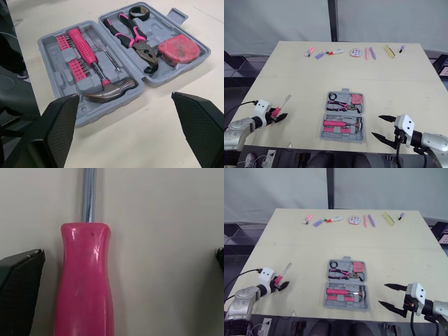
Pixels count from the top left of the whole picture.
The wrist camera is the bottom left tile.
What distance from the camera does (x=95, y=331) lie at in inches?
3.24

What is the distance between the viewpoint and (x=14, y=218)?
0.345ft

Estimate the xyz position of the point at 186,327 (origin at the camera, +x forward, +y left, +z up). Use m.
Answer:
(0.094, -0.026, -0.026)

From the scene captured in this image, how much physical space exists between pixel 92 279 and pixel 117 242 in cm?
2.2

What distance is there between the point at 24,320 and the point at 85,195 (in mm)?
50

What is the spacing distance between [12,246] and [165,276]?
6.0cm

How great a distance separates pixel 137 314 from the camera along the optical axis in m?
0.10

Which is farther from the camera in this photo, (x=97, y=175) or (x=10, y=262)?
(x=97, y=175)

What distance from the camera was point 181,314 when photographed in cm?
9.5

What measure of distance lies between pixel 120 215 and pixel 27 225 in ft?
0.12

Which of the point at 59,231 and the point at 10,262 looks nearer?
the point at 10,262

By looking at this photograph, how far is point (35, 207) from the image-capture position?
0.10 metres

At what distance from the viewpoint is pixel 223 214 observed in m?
0.10

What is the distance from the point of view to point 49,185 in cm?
10.7

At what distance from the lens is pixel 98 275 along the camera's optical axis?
0.09 metres

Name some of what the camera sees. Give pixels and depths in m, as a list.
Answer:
- pink-handled screwdriver [82,308]: 0.083 m

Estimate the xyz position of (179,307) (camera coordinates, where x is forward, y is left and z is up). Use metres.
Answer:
(0.096, -0.024, -0.020)
